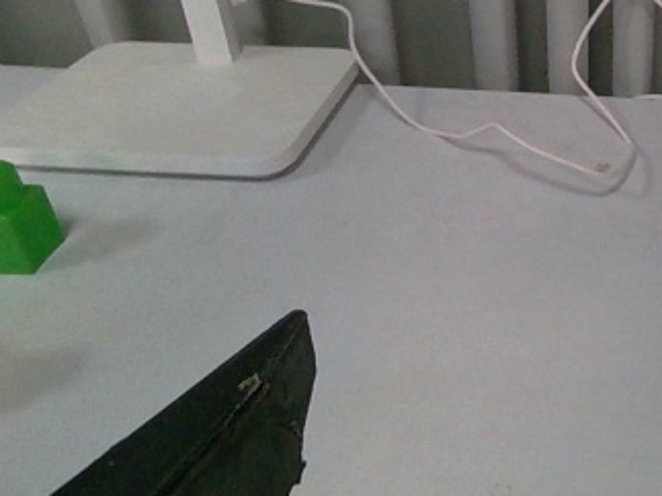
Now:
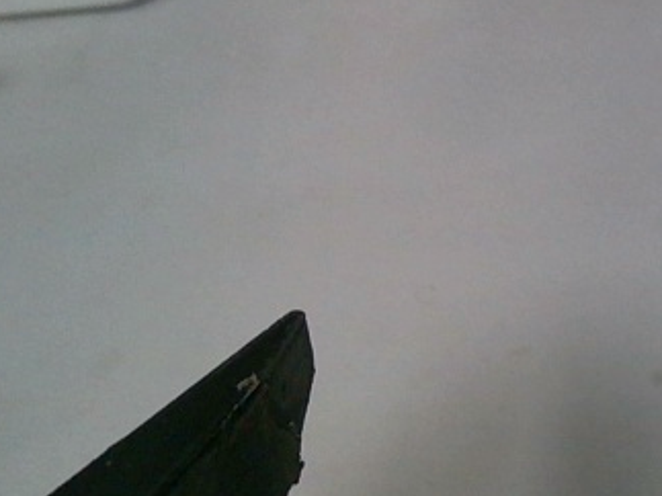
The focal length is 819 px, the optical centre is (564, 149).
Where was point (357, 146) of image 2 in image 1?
[453, 338]
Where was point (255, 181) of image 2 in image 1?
[357, 357]
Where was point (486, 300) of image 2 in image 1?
out of view
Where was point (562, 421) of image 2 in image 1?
out of view
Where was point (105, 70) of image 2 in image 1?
[237, 234]
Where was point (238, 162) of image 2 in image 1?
[344, 337]
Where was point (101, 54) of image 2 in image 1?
[235, 219]
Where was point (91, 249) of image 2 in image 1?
hidden
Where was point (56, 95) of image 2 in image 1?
[191, 250]
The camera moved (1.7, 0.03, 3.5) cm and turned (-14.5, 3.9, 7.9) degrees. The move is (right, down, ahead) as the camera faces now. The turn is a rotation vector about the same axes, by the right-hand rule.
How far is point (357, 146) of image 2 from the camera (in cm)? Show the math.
In image 1: (453, 338)
Lens distortion: small
Without the rotation = (453, 338) rotated by (14.5, -3.9, -7.9) degrees = (412, 146)
Parallax in x = 412 - 357 = 55 px
Pixels from centre = 412 - 564 = -152 px
Depth = (focal length * move right - pixels from centre * move ahead) / parallax = (819 * 1.7 - (-152) * 3.5) / 55 = (1392.3 - (-532)) / 55 = 1924.3 / 55 = 35.0 cm
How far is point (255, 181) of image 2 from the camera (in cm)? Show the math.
In image 1: (357, 357)
Lens distortion: small
Without the rotation = (357, 357) rotated by (14.5, -3.9, -7.9) degrees = (321, 177)
Parallax in x = 321 - 255 = 66 px
Pixels from centre = 321 - 564 = -243 px
Depth = (focal length * move right - pixels from centre * move ahead) / parallax = (819 * 1.7 - (-243) * 3.5) / 66 = (1392.3 - (-850.5)) / 66 = 2242.8 / 66 = 34.0 cm
